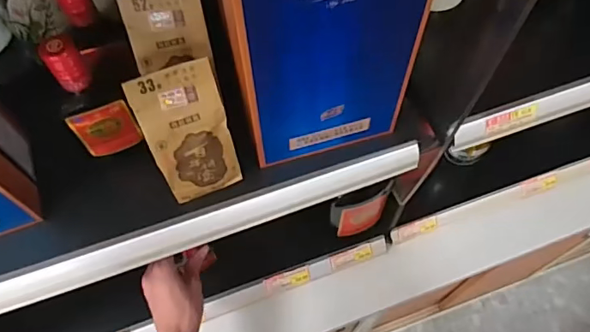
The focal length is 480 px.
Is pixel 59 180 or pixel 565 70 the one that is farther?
pixel 565 70

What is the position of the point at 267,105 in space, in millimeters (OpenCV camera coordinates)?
(-23, -52, 421)

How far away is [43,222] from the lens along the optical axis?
1.589 feet

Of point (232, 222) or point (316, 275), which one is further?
point (316, 275)

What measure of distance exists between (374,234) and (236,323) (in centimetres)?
25.0

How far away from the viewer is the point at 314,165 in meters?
0.512

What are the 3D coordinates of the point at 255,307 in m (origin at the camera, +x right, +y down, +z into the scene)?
(-0.058, 0.213, 0.726)

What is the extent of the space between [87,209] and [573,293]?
148.2cm

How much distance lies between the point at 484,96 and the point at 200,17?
478 millimetres

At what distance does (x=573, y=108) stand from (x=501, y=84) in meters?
0.183

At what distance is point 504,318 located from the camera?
4.733ft

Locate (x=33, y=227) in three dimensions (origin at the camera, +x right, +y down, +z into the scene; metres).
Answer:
(-0.256, 0.060, 0.474)

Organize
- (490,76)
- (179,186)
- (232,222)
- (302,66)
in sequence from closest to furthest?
(302,66)
(179,186)
(232,222)
(490,76)

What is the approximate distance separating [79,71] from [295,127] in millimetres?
193

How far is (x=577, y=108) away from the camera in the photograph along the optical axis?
0.557 metres

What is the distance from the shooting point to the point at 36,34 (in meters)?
0.507

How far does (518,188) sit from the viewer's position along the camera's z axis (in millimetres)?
796

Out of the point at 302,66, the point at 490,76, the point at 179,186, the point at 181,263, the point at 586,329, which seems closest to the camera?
the point at 302,66

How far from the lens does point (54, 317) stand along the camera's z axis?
681 millimetres

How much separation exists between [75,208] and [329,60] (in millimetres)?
306

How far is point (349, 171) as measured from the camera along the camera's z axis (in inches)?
20.31

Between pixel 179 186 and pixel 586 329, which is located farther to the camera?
pixel 586 329

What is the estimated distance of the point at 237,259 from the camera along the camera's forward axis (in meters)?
0.866
